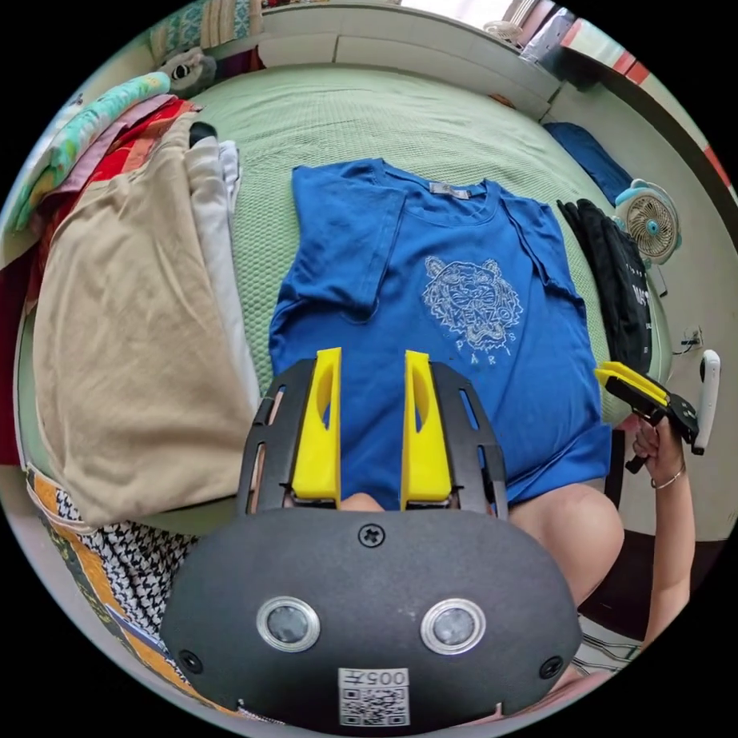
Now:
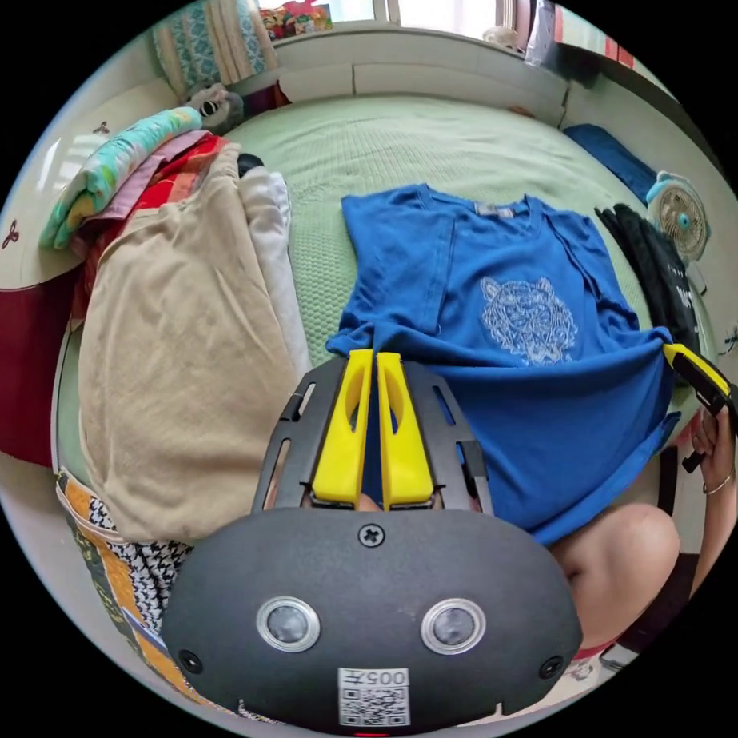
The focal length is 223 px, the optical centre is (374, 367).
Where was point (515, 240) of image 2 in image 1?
[466, 221]
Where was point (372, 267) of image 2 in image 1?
[314, 239]
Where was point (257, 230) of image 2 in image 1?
[198, 202]
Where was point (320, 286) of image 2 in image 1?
[261, 257]
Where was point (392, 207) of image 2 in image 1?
[344, 179]
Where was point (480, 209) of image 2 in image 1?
[435, 188]
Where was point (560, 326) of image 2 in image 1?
[505, 306]
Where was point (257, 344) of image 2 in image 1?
[192, 316]
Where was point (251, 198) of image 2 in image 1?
[195, 170]
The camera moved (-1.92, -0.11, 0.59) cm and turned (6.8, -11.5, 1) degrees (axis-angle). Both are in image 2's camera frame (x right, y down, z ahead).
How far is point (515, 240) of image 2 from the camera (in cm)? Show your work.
Match in image 1: (466, 221)
Lens distortion: too large to triangulate
Depth ≈ 25.7 cm
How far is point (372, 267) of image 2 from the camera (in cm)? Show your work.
Match in image 1: (314, 239)
Lens distortion: too large to triangulate
Depth ≈ 23.1 cm
